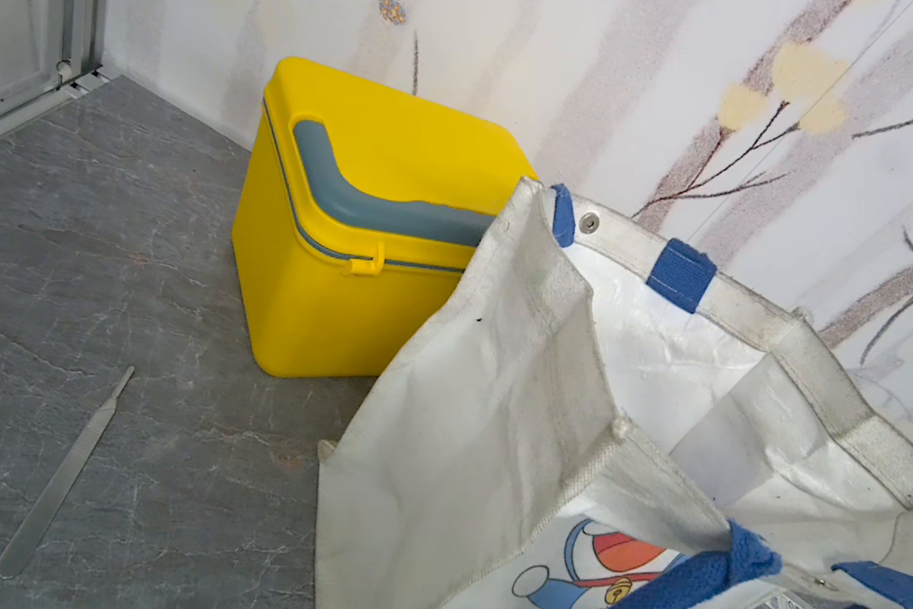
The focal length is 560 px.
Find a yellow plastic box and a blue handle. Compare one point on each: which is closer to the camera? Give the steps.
Yellow plastic box: pixel (378, 185), depth: about 32.6 cm
Blue handle: pixel (717, 570), depth: about 19.5 cm
Depths: 19.5 < 32.6
Closer: blue handle
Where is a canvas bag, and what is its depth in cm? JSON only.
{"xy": [611, 458], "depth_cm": 17.6}
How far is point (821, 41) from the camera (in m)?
0.453
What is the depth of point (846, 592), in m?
0.263
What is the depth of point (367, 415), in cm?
33.1
